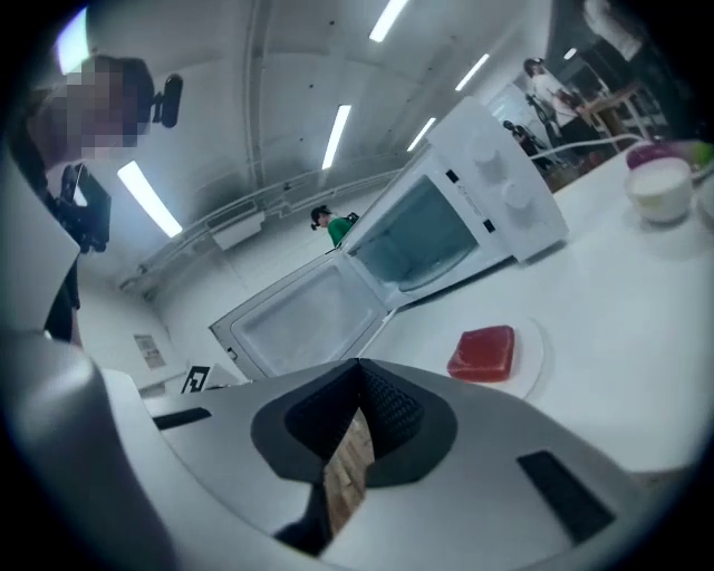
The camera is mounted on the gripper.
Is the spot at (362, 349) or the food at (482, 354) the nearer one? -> The food at (482, 354)
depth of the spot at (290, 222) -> 3.36 m
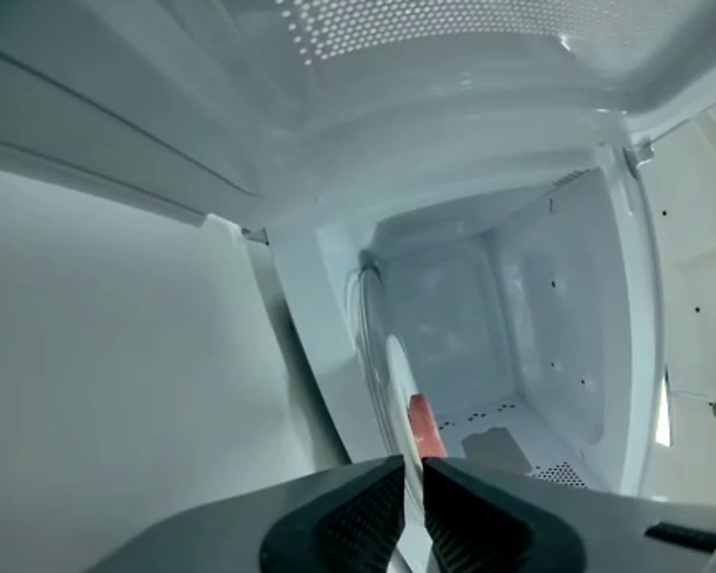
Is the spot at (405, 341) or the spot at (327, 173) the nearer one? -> The spot at (327, 173)
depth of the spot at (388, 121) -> 0.08 m
